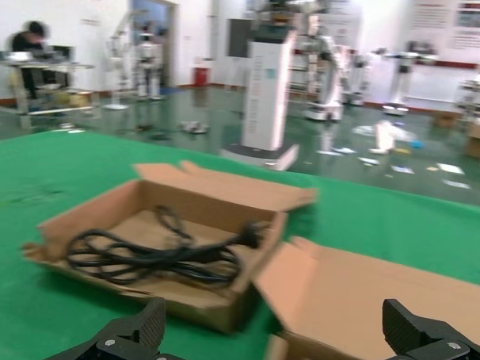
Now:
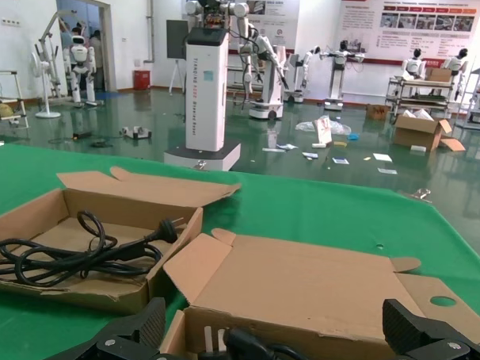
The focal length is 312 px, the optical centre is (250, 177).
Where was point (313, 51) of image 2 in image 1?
[375, 51]
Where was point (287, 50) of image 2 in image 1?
[349, 50]
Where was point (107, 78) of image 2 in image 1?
[169, 75]
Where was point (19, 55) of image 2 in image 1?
[93, 51]
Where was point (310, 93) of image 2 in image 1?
[370, 96]
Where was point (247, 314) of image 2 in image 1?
[358, 351]
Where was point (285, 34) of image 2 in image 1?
[347, 34]
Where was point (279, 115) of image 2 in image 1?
[337, 117]
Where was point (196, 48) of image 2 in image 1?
[260, 46]
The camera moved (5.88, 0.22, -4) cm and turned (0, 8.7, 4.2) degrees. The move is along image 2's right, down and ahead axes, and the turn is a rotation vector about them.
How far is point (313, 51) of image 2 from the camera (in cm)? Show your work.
In image 1: (375, 51)
Lens distortion: small
Corrected for the turn = (375, 51) rotated by (0, -8.7, -4.2) degrees = (314, 50)
Parallax in x = 314 − 313 = 1 px, too small to triangulate
Depth ≈ 657.6 cm
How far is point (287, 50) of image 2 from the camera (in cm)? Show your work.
In image 1: (349, 50)
Lens distortion: small
Corrected for the turn = (349, 50) rotated by (0, -8.7, -4.2) degrees = (290, 49)
Parallax in x = 290 − 287 = 3 px, too small to triangulate
Depth ≈ 670.0 cm
